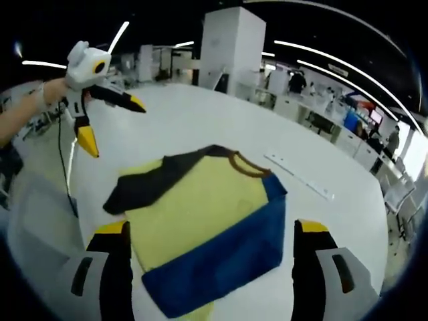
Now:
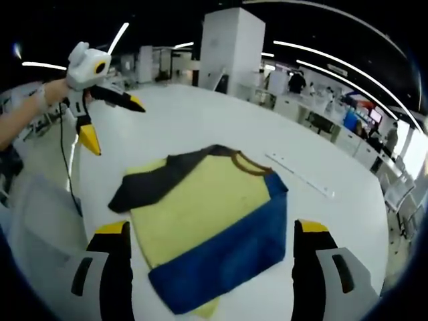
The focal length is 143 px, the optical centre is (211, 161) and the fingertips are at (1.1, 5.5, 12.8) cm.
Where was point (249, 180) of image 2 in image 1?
[246, 182]
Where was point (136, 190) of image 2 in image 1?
[131, 191]
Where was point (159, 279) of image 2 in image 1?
[153, 282]
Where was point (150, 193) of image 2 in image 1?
[144, 195]
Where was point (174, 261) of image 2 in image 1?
[168, 264]
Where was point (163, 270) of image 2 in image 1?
[156, 274]
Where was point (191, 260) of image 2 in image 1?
[186, 264]
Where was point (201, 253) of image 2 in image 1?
[196, 257]
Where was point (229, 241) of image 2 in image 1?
[225, 245]
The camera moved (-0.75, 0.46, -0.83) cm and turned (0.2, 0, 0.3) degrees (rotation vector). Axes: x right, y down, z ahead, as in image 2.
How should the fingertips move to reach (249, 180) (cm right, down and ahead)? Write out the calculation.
In image 1: (246, 182)
Lens distortion: small
With the camera's turn undone = (246, 182) rotated by (-0.2, 0, -0.3) degrees = (246, 182)
Parallax in x = 246 - 249 = -3 px, too small to triangulate
Depth by eye: about 36.6 cm
Right of the camera: about 10.0 cm
Down from the camera: about 5.1 cm
From the fingertips = (right, down, depth) - fingertips = (10.0, 5.1, 36.6) - (1.1, 5.5, 12.8) = (8.9, -0.4, 23.8) cm
Between the fingers? no
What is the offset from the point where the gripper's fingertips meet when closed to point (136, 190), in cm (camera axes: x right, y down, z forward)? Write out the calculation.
In image 1: (131, 191)
Lens distortion: too large to triangulate
Depth by eye: about 28.6 cm
Right of the camera: about -16.8 cm
Down from the camera: about 6.5 cm
From the fingertips = (right, down, depth) - fingertips = (-16.8, 6.5, 28.6) - (1.1, 5.5, 12.8) = (-17.9, 1.0, 15.8) cm
Between the fingers? no
